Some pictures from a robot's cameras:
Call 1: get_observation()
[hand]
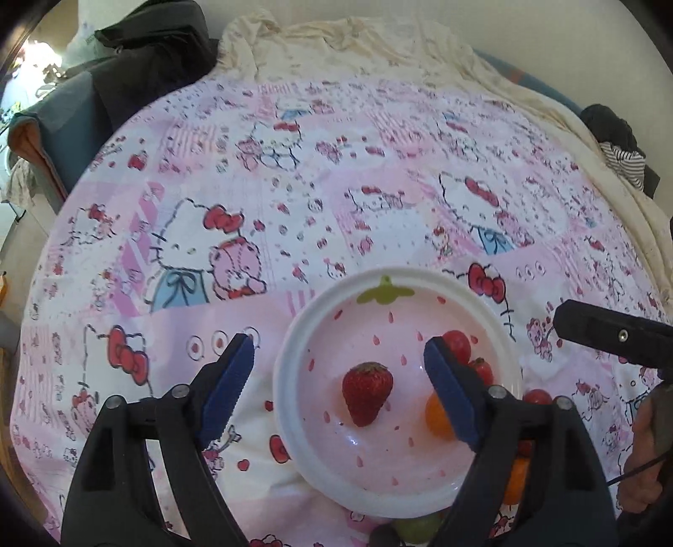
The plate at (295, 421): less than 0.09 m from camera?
No
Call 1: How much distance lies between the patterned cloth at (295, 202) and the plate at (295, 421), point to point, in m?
roughly 0.206 m
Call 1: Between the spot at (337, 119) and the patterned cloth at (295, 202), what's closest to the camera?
The patterned cloth at (295, 202) is the nearer one.
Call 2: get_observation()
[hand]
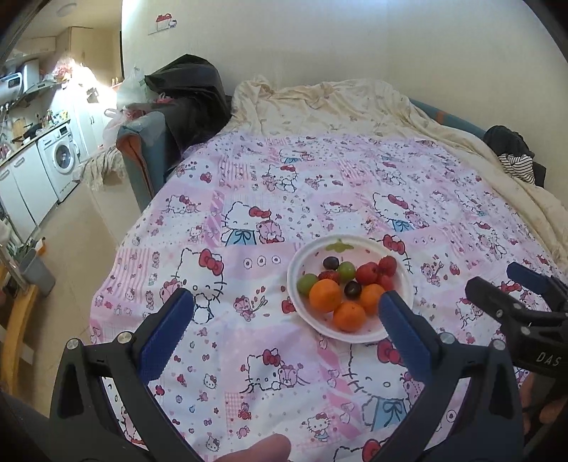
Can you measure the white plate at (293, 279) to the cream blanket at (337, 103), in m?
My estimate is 1.307 m.
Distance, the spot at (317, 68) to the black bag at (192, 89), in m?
Around 0.933 m, point to point.
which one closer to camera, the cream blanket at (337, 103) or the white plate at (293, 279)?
the white plate
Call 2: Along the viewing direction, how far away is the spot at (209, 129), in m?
Maybe 0.993 m.
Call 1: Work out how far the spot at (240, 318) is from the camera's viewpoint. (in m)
Depth: 0.181 m.
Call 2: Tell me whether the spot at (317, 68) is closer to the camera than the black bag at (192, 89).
No
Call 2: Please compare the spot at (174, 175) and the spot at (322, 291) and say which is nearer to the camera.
the spot at (322, 291)
